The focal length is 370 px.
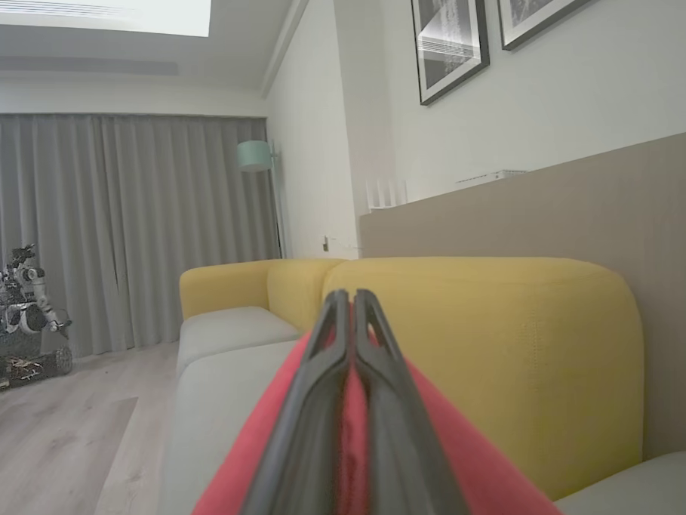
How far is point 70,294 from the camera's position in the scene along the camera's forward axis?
310.3 centimetres

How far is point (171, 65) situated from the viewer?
3.125 metres

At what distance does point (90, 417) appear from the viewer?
180.1 cm

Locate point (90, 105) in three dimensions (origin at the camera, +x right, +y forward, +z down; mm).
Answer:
(-2166, 3177, -1310)

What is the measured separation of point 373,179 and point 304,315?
80.2 centimetres

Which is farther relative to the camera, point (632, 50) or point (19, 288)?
point (19, 288)

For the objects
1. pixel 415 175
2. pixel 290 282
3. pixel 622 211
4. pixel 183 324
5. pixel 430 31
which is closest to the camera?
pixel 622 211

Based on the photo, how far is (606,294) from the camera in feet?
2.127

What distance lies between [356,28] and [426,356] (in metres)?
1.853

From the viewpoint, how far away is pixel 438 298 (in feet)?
2.734

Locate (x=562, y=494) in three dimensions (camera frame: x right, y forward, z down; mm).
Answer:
(374, 594, 404)

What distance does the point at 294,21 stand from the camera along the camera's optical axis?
8.239ft

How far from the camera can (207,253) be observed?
3522 mm

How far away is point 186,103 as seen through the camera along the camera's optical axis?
11.303 feet

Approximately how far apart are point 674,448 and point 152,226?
364.8 cm

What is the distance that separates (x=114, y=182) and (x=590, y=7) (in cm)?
353.1

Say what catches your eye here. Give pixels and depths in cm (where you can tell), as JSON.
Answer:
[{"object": "garment", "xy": [469, 457]}, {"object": "tan wall panel", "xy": [583, 200], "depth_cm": 81.7}, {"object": "wood floor", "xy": [55, 449], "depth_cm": 149.9}]

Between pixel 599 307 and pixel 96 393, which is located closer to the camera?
pixel 599 307
